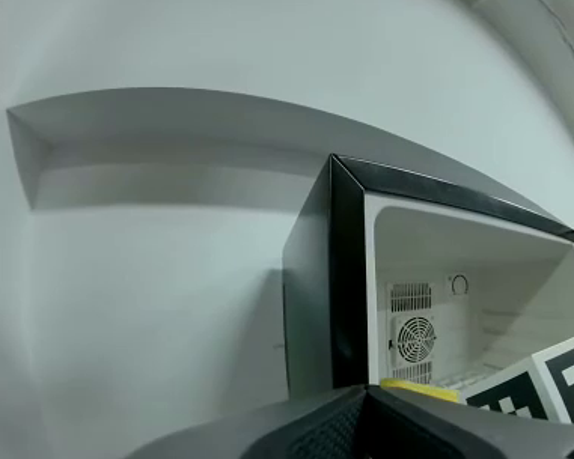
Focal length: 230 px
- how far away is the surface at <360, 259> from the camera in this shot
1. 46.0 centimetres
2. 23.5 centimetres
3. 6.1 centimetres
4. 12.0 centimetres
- 4
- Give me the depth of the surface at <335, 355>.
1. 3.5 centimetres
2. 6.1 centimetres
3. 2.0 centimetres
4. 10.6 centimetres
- 4
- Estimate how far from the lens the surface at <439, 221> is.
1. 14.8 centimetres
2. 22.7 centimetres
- 1
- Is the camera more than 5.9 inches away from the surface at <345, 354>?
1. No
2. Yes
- 1
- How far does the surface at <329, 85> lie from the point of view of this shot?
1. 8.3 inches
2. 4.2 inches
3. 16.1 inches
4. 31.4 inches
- 3
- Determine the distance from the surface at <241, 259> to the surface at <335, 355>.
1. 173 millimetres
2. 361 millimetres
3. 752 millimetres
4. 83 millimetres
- 2
